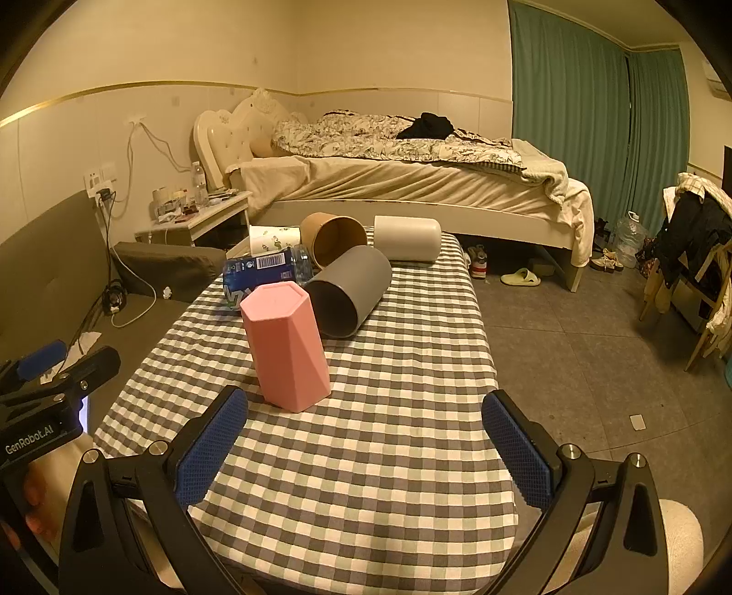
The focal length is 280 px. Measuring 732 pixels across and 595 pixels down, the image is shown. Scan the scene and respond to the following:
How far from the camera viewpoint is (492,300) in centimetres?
125.8

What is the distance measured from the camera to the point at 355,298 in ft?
0.891

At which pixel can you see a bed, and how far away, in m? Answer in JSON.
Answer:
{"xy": [411, 182], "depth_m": 1.185}

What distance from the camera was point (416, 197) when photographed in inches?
47.78

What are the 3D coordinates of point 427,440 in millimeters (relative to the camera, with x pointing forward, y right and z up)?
(200, 48, -104)

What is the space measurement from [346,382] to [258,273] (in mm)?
163

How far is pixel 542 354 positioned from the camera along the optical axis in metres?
0.951

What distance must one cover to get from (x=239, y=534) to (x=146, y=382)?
203mm

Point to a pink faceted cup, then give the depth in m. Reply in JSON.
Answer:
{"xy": [286, 345], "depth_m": 0.192}

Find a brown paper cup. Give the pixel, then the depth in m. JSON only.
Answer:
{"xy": [333, 238], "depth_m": 0.447}

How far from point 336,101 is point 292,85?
1.555ft

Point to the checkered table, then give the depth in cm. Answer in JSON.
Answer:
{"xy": [389, 434], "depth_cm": 20.7}

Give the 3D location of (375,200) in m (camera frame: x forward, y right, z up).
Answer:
(1.233, 0.044, 0.494)

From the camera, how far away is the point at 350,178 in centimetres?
122.5

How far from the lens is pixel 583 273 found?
1.492 m

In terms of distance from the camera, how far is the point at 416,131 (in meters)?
1.534

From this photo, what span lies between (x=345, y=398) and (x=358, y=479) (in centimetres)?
7.7

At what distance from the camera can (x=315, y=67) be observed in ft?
6.483

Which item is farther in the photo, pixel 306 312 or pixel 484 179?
pixel 484 179

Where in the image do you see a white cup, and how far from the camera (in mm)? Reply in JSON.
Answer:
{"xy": [406, 238], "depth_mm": 407}

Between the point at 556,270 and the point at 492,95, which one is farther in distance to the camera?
the point at 492,95

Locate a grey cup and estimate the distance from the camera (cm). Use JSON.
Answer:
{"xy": [349, 295], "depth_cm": 26.6}

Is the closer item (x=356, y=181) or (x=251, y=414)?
(x=251, y=414)
